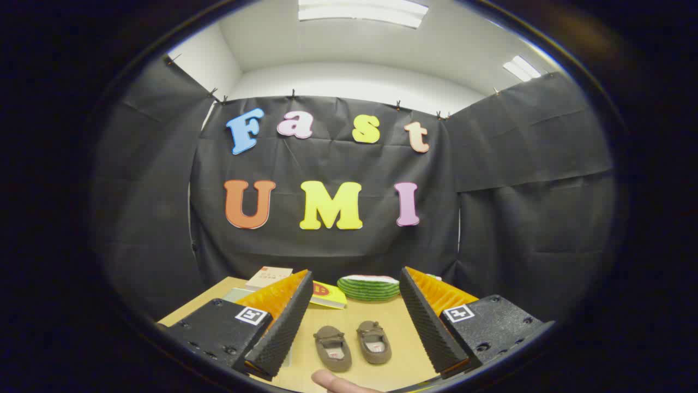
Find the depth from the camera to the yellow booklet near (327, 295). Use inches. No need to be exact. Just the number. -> 26
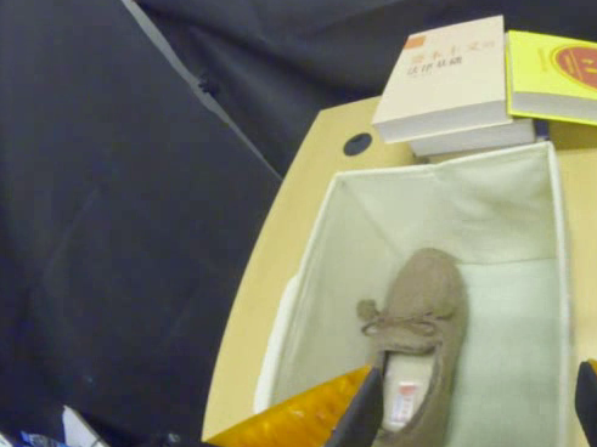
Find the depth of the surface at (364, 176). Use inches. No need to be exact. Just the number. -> 13
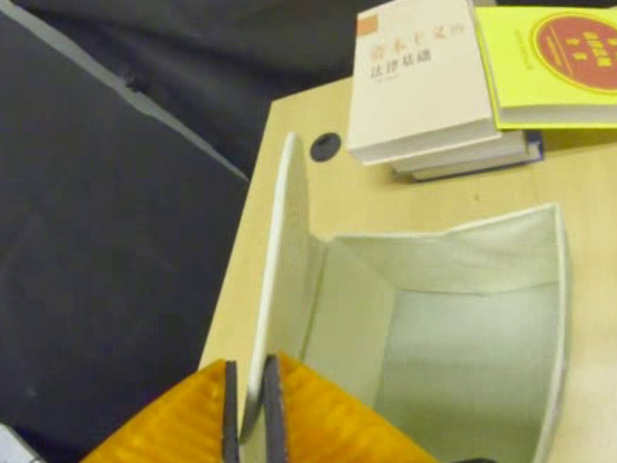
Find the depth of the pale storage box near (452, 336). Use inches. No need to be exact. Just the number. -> 18
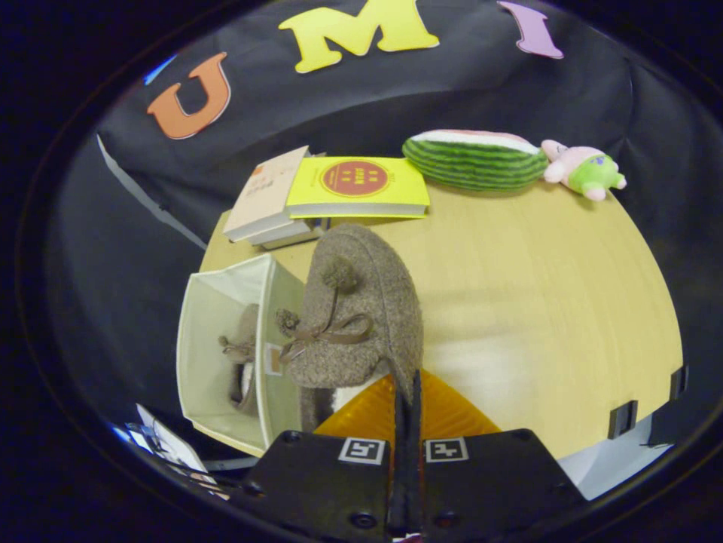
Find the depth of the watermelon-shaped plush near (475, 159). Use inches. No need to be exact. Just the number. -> 15
